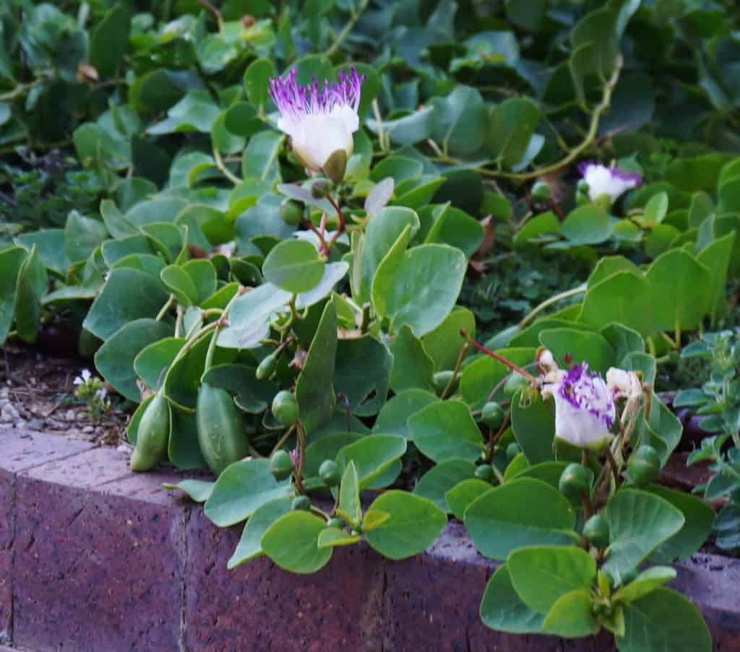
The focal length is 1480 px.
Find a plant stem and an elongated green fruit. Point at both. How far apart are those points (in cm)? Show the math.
Plant stem: pixel (499, 359), depth ≈ 71.0 cm
Elongated green fruit: pixel (220, 428), depth ≈ 73.9 cm
Offset in the image plane ≈ 14.2 cm
Depth offset = 73.9 − 71.0 = 2.9 cm
Distance = √(offset in the image plane² + depth offset²) = √(14.2² + 2.9²) = 14.5 cm
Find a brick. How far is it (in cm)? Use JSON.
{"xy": [278, 599], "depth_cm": 70.5}
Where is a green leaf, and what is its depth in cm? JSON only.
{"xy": [318, 373], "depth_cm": 72.4}
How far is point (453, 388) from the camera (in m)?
0.774
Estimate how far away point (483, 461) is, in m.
0.734
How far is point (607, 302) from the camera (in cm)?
78.6
